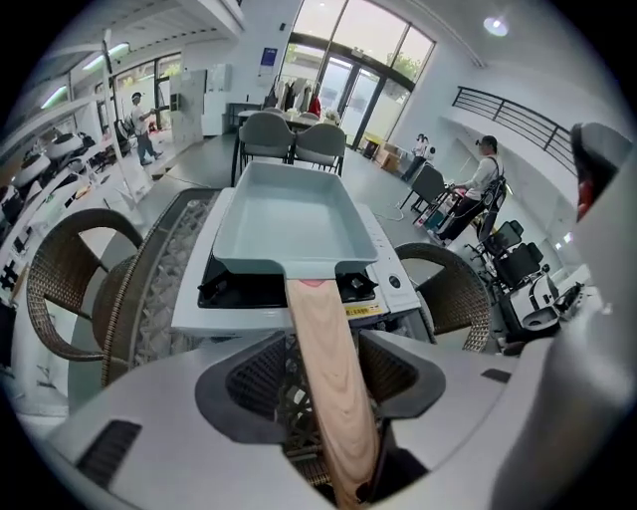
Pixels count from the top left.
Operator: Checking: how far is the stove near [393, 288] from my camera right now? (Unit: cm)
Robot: 21.5 cm
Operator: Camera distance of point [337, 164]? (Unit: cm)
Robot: 141.2 cm
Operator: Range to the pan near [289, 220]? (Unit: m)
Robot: 0.212 m
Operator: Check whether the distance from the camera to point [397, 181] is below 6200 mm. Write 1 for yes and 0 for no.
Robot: 1
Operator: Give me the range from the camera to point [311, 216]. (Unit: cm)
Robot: 23.0 cm
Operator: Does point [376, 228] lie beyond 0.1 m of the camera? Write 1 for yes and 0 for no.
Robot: 1
